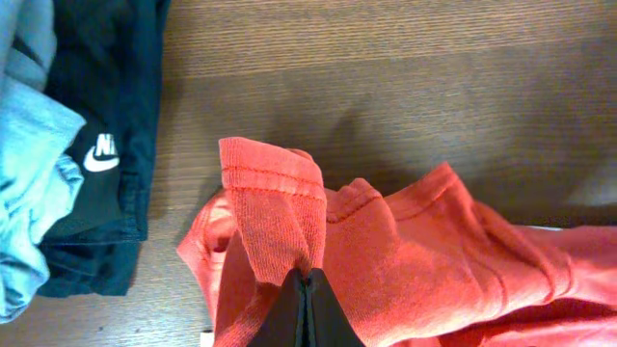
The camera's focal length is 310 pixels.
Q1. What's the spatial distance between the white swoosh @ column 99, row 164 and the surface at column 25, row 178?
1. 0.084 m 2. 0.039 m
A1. 2

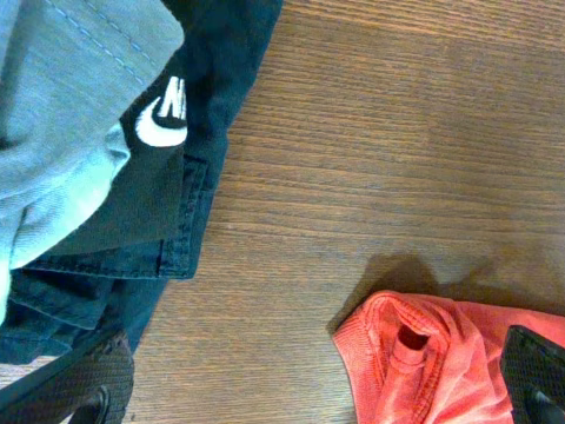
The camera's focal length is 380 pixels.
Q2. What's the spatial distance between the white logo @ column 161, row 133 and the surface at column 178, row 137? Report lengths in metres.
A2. 0.006 m

